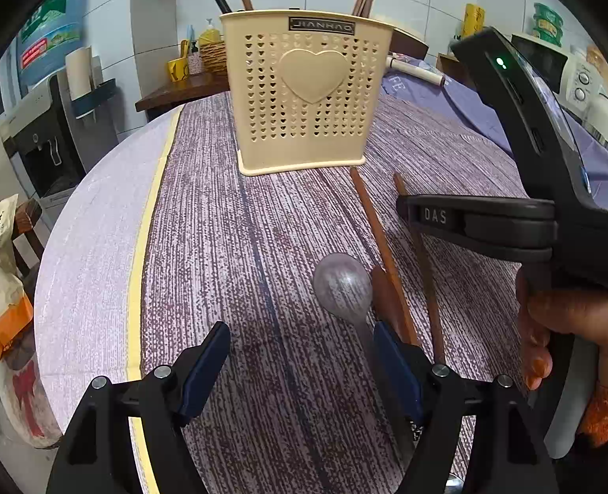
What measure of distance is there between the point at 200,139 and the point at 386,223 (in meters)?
0.259

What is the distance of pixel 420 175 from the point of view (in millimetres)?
241

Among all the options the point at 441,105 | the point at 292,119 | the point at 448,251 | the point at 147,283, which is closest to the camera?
the point at 147,283

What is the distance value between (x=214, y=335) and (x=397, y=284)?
0.366ft

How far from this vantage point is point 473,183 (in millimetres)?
246

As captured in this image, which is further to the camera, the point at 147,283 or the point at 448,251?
the point at 448,251

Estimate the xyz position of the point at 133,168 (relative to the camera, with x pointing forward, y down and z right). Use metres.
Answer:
(0.240, -0.103, -0.216)

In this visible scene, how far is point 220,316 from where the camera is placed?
0.130 m

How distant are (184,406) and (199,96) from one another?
823 mm

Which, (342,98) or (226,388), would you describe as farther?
(342,98)

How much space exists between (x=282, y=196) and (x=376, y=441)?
0.617 feet

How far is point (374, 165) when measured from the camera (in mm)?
245

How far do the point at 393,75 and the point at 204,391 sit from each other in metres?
0.887

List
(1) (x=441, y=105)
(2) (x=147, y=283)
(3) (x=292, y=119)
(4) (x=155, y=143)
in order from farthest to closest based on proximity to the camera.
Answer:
(1) (x=441, y=105), (4) (x=155, y=143), (3) (x=292, y=119), (2) (x=147, y=283)

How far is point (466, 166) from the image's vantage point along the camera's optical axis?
27.5 centimetres

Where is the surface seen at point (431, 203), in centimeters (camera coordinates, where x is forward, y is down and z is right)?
(10.2, -2.1, 6.0)

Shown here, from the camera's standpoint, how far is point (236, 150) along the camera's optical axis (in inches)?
10.19

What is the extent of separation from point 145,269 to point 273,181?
13.3 centimetres

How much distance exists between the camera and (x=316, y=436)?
3.55 inches

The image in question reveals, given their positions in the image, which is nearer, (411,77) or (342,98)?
(342,98)

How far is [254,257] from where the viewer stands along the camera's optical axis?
159 millimetres

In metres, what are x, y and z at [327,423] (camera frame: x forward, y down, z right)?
(0.095, 0.086, 0.012)

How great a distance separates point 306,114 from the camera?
18.9 centimetres
